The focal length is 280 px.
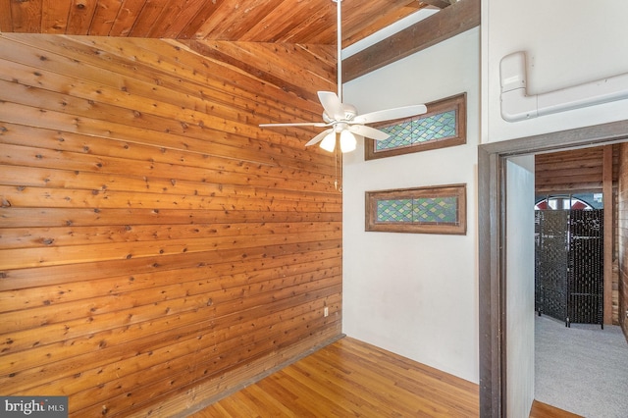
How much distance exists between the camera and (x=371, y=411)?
2494 millimetres

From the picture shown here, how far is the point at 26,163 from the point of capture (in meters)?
1.80

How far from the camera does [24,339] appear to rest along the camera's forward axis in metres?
1.78

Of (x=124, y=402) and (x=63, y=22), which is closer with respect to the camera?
(x=63, y=22)

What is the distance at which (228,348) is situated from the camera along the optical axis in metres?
2.80

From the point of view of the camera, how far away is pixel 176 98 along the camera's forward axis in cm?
248

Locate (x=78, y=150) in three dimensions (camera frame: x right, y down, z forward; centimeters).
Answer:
(-164, -41, 197)

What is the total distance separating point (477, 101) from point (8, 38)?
12.4ft

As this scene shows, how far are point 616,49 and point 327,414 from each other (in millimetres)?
3204

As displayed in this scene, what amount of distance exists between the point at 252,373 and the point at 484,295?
2.37 metres

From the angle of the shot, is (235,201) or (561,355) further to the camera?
(561,355)

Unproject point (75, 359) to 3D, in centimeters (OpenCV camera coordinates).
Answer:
(-165, 104, 196)

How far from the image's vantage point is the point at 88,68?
2.04m

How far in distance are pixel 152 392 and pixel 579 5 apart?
3978 mm

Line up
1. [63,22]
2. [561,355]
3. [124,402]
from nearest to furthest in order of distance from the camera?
[63,22] < [124,402] < [561,355]

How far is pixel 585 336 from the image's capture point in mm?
4207

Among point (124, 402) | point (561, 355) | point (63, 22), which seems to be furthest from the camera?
point (561, 355)

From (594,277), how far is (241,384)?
5681mm

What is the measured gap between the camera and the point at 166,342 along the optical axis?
7.87 ft

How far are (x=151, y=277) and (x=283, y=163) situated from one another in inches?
70.4

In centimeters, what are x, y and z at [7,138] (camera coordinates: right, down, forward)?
(-188, -43, 174)

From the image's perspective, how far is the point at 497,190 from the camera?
193 cm

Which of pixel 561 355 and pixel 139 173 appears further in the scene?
pixel 561 355
